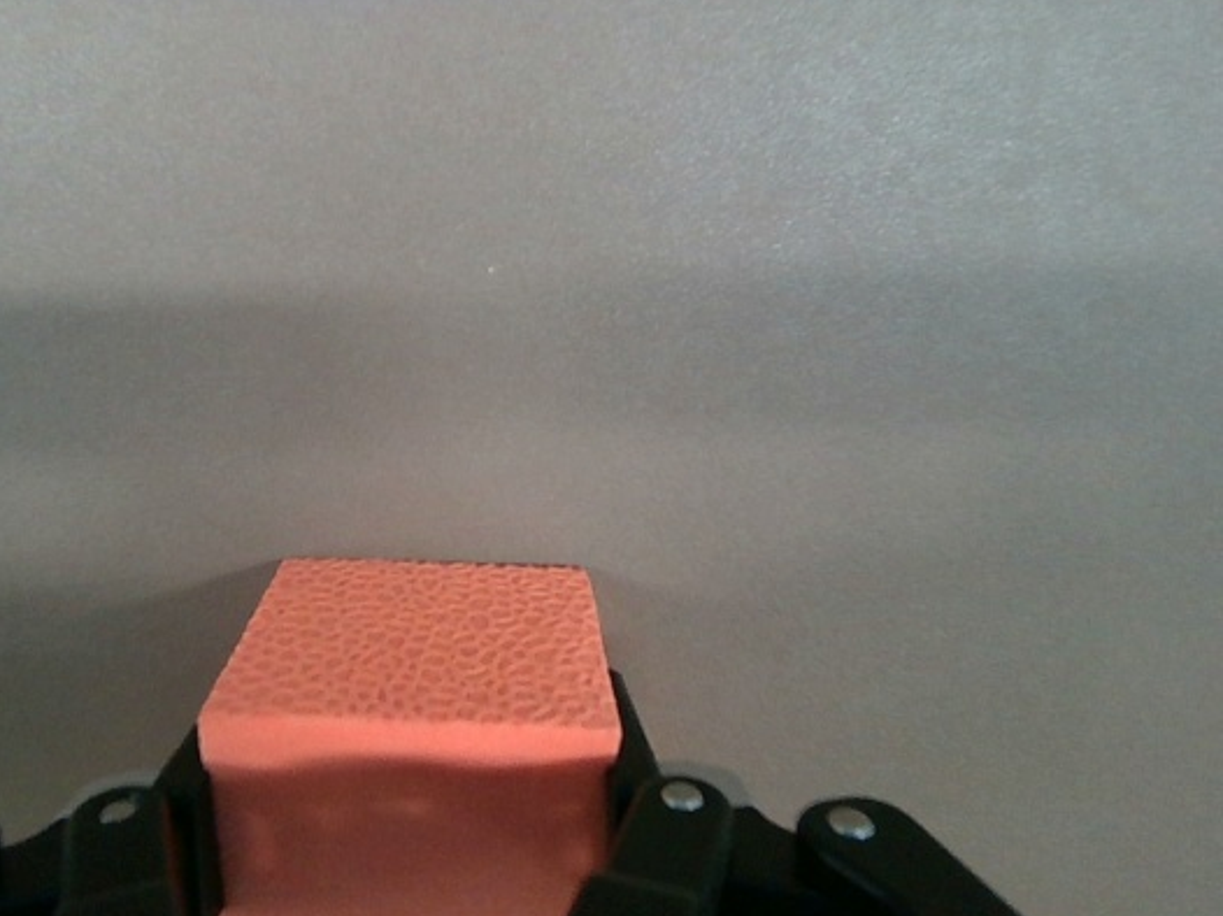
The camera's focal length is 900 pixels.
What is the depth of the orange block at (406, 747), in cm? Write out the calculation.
Physical size ≈ 5.8 cm
Edges: (201, 747), (617, 747)
Apparent size = 617 − 201 = 416 px
Depth = focal length × physical size ÷ apparent size = 900 × 5.8 ÷ 416 = 12.5 cm
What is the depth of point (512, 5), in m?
0.161
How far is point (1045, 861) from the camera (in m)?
0.189
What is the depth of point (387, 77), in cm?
16.2
